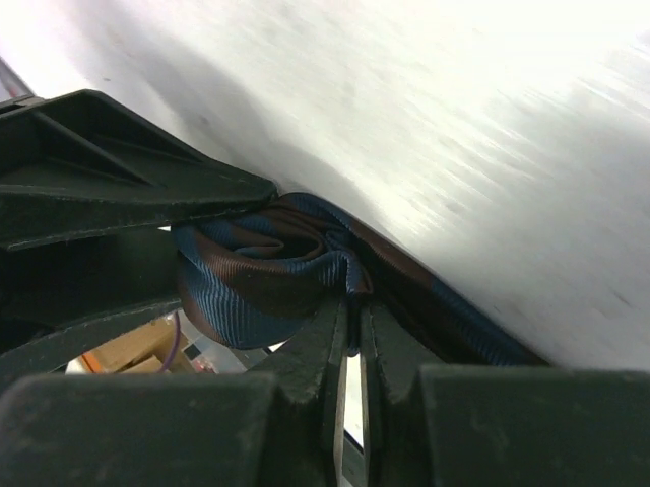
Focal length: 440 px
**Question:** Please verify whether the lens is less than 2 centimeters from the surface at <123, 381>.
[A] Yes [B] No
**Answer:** B

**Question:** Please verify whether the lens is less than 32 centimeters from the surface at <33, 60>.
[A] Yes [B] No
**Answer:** B

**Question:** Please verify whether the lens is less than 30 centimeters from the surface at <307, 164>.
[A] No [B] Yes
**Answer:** B

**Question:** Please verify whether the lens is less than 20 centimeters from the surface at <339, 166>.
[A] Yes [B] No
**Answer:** A

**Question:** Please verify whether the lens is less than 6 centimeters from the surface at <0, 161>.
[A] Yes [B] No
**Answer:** B

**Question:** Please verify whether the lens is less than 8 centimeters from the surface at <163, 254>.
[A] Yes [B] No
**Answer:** B

